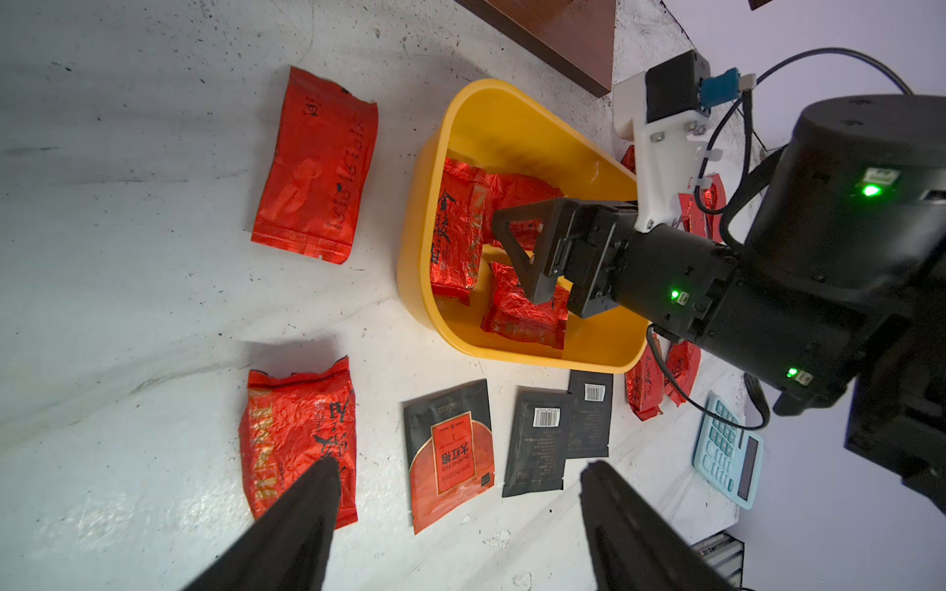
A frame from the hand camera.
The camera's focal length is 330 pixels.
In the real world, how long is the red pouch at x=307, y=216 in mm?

approx. 103 millimeters

